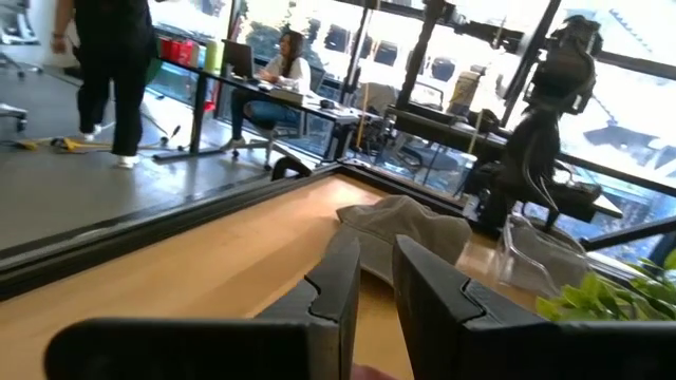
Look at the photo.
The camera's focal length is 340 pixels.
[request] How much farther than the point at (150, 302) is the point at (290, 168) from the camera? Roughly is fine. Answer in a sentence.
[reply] The distance from the camera to the point at (290, 168) exceeds that to the point at (150, 302) by 0.40 m.
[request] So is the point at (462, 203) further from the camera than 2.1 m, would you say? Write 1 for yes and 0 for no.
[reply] 0
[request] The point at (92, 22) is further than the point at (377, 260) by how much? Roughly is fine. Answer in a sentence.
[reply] From the viewpoint, the point at (92, 22) is farther than the point at (377, 260) by approximately 1.66 m.
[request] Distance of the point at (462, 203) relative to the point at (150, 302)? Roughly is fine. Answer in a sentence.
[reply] Measured in 3D, the distance from the point at (150, 302) to the point at (462, 203) is 0.72 m.
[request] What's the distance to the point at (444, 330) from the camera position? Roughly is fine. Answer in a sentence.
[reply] Relative to the camera, the point at (444, 330) sits at a depth of 0.06 m.
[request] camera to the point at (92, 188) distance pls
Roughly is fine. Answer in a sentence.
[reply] In this image, the depth of the point at (92, 188) is roughly 2.05 m.
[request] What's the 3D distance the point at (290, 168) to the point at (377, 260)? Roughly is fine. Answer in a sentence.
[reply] The Euclidean distance from the point at (290, 168) to the point at (377, 260) measures 0.33 m.
